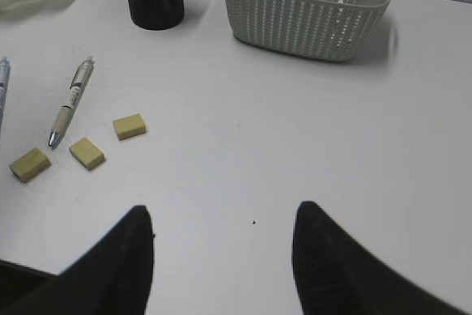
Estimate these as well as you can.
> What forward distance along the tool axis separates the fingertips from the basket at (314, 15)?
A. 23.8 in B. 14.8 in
B.
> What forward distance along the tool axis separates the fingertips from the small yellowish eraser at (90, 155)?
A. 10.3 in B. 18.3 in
A.
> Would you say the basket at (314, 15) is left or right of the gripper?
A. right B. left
A.
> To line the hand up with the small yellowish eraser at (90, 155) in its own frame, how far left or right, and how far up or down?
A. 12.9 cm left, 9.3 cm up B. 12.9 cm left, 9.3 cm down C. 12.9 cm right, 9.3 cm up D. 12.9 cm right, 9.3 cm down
B.
